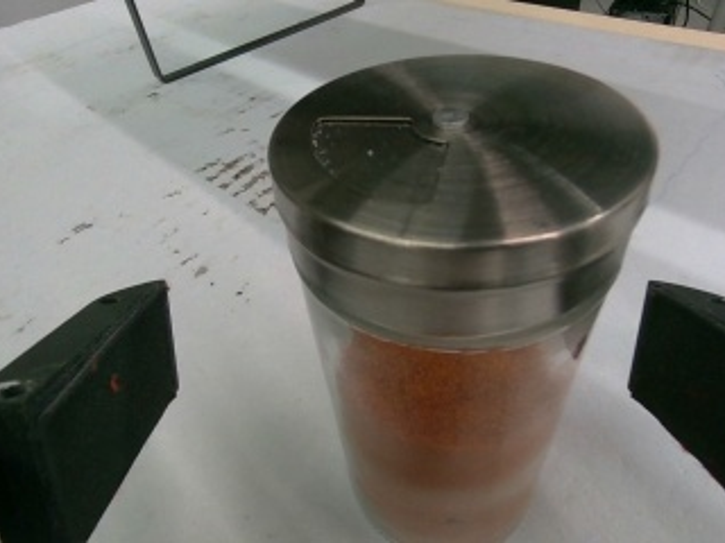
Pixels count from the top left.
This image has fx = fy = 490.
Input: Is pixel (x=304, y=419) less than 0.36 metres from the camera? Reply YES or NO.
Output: YES
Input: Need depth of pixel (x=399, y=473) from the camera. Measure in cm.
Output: 8.9 centimetres
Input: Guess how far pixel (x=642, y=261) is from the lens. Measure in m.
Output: 0.180 metres
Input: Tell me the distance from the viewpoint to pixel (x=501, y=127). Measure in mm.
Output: 62 millimetres
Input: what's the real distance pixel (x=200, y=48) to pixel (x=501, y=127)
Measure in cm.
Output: 39.2 centimetres
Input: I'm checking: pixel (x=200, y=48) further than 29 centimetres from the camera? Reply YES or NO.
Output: YES
